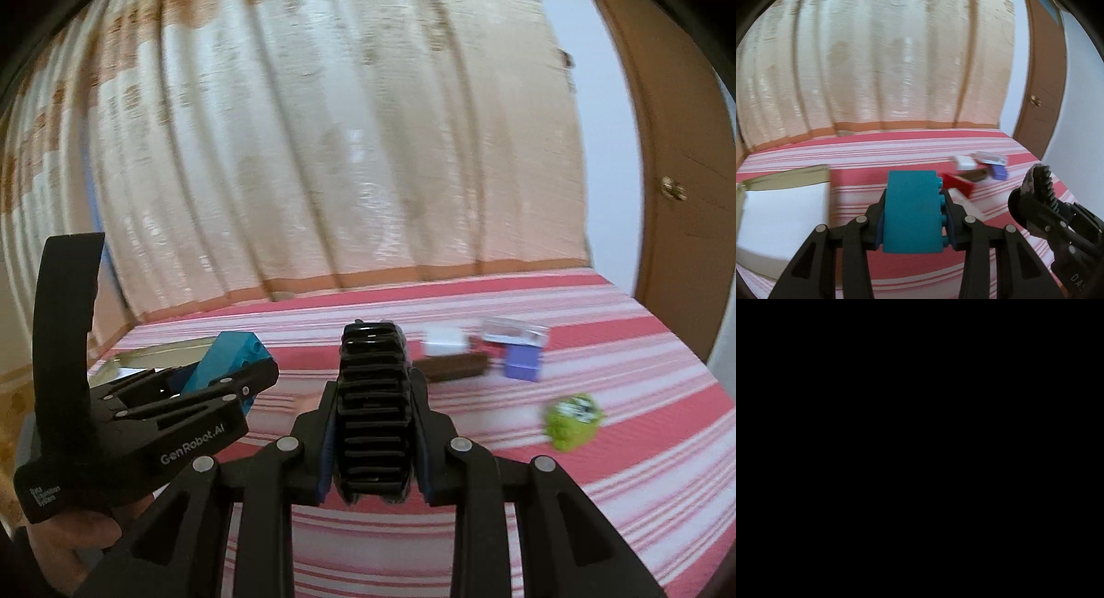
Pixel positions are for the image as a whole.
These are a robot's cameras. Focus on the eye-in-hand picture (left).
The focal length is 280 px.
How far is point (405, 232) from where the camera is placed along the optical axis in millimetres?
470

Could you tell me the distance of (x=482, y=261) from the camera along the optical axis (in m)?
0.481

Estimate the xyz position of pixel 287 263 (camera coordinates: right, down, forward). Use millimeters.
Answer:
(-159, -102, 516)

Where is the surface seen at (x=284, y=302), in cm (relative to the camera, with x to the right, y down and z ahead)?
(-16.9, -2.8, 53.6)

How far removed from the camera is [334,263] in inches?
20.40

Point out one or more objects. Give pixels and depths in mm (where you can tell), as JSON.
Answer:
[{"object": "clear case", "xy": [515, 332]}, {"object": "red-and-white striped sheet", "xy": [598, 482]}, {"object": "brown bar", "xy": [453, 366], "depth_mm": 278}, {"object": "white block", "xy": [444, 340], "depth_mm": 309}, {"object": "brown door", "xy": [690, 184]}, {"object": "purple block", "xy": [521, 361], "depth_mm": 255}]

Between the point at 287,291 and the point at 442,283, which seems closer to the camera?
the point at 442,283

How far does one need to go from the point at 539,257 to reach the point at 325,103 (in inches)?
18.56

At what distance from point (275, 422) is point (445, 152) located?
44.4cm

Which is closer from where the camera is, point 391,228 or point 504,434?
point 504,434

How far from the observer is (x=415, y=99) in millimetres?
347

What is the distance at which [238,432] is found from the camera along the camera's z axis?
4.42 inches

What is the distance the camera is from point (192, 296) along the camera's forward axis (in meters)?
0.566

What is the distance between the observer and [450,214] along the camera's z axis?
0.446m

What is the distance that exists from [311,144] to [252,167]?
4.52 inches

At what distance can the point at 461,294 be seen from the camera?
447mm

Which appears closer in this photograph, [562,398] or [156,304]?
[562,398]

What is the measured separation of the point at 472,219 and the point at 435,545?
0.463m
